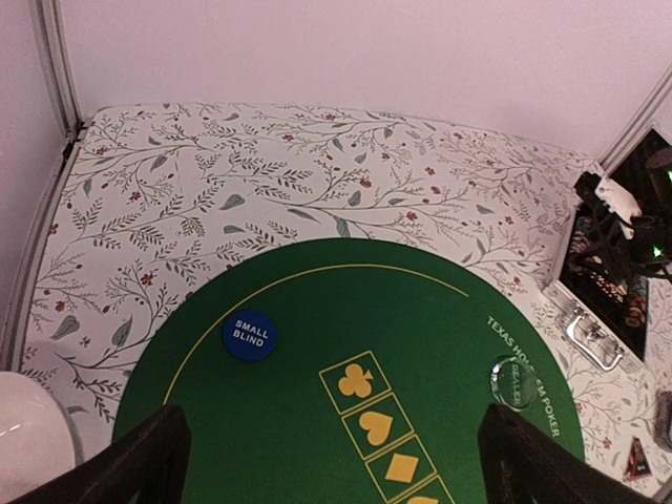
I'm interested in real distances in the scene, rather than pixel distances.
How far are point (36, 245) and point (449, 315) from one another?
0.486 m

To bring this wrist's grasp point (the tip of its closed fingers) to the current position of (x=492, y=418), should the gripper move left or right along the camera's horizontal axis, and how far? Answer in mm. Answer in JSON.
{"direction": "right", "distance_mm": 45}

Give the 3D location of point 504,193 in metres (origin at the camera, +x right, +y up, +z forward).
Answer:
(0.277, 0.087, 0.531)

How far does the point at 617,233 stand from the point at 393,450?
35.9cm

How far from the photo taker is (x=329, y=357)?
315 mm

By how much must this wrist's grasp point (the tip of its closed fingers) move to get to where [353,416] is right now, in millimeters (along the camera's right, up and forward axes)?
(17, -95, 194)

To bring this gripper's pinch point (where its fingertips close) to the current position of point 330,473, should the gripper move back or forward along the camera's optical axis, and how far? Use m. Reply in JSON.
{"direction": "forward", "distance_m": 0.161}

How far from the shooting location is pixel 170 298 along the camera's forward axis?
1.024 ft

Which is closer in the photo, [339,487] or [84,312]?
[339,487]

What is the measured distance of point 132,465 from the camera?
62mm

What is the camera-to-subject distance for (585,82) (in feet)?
1.838

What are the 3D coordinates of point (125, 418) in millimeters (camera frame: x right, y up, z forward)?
(-171, -141, 239)

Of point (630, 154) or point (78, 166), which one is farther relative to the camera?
point (630, 154)

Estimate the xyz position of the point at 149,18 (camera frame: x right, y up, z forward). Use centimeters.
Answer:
(-24.0, 30.0, 36.0)

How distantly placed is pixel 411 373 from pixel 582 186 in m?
0.295

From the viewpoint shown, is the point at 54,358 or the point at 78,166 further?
the point at 78,166

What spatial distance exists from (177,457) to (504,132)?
29.95 inches

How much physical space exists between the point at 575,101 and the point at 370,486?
789 mm

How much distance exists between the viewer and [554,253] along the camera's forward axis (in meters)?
0.479

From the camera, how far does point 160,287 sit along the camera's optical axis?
316 mm

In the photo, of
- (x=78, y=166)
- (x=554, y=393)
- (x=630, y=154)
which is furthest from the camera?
(x=630, y=154)

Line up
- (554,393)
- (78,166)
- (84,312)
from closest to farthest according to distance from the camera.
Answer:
(84,312), (554,393), (78,166)

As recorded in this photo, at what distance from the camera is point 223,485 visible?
0.752ft

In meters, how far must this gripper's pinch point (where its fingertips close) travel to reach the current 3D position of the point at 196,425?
0.215

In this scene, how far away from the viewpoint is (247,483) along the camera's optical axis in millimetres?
235

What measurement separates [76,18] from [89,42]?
0.139ft

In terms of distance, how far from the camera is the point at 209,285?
1.078ft
